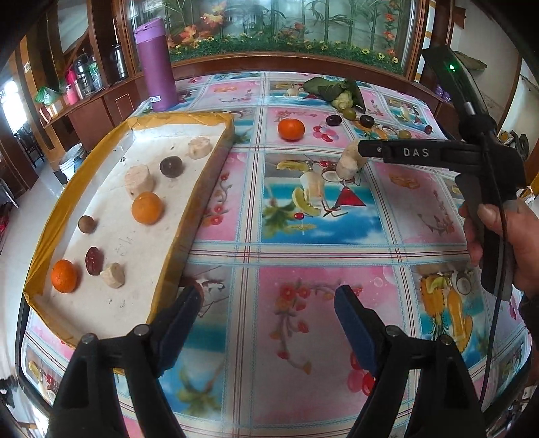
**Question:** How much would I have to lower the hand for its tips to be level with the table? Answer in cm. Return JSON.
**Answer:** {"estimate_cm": 2.5}

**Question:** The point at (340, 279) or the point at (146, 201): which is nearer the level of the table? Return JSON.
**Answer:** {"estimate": "point at (340, 279)"}

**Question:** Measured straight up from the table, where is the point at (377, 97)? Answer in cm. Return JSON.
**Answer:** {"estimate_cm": 1.8}

